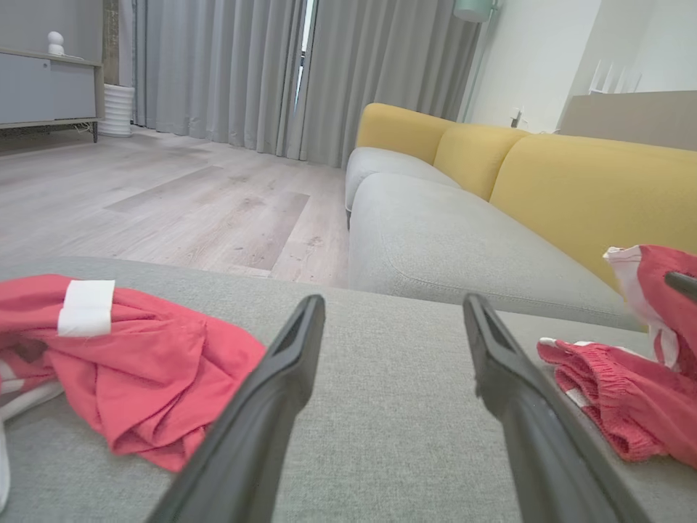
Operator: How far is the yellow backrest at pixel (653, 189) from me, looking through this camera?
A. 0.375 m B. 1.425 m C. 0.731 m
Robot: C.
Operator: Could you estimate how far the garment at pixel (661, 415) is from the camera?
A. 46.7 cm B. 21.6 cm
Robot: B.
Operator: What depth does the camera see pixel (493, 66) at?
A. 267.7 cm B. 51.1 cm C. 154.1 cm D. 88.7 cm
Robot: A.
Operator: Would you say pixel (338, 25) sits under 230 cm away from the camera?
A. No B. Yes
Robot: A.
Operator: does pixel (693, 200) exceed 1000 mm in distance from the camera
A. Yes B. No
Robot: B.
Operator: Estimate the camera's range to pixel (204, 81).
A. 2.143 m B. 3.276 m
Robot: B.
